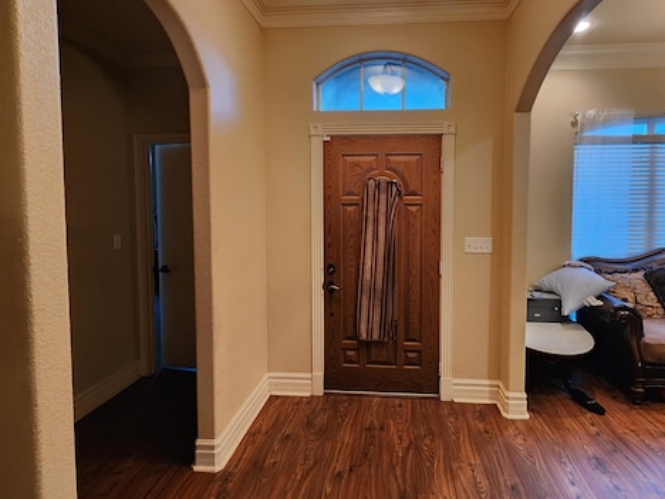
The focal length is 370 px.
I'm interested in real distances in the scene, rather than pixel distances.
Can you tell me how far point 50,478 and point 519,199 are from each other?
100 inches

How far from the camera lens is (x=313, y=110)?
2757 mm

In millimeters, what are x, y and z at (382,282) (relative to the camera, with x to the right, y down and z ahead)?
(408, 240, 2847)

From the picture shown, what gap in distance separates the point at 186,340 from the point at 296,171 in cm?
192

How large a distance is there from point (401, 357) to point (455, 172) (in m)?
1.49

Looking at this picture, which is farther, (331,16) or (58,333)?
(331,16)

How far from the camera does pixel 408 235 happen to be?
2.78m

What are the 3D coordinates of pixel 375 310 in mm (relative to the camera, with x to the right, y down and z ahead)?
(357, 460, 2884)

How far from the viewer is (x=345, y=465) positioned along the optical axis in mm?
2216

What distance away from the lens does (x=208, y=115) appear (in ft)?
6.55

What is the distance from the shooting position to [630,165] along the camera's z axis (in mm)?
3091

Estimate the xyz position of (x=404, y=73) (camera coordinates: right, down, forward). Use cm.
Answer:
(57, -137, 271)

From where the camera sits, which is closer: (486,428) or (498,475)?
(498,475)

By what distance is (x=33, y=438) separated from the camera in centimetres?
98

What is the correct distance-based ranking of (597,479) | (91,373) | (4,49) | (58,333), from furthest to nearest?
(91,373)
(597,479)
(58,333)
(4,49)

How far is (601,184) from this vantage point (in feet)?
10.4

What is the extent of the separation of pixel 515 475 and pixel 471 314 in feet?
3.37

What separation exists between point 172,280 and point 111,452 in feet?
4.74

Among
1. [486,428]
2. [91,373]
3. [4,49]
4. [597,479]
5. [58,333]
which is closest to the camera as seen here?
[4,49]

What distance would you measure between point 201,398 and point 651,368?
3114mm

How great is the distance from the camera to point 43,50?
0.91 metres

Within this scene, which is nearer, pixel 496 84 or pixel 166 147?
pixel 496 84

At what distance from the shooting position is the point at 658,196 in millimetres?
3095
